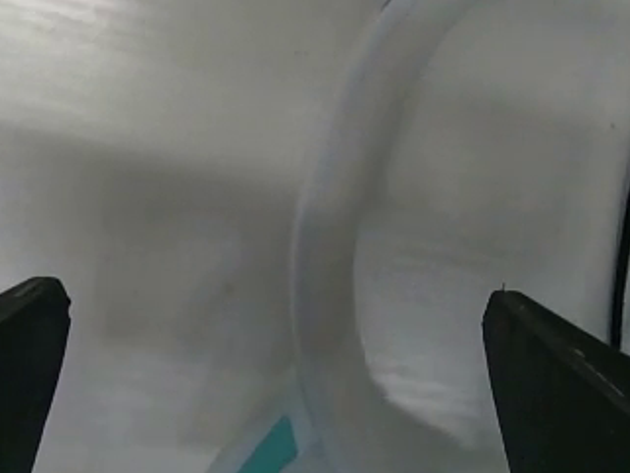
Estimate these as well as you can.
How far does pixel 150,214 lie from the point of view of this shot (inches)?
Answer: 6.5
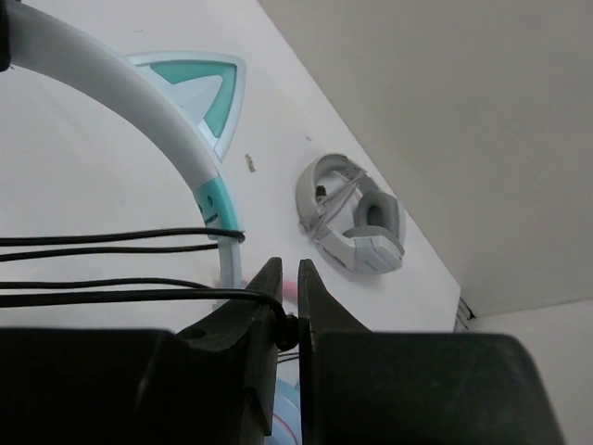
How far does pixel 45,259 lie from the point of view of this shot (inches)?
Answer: 13.3
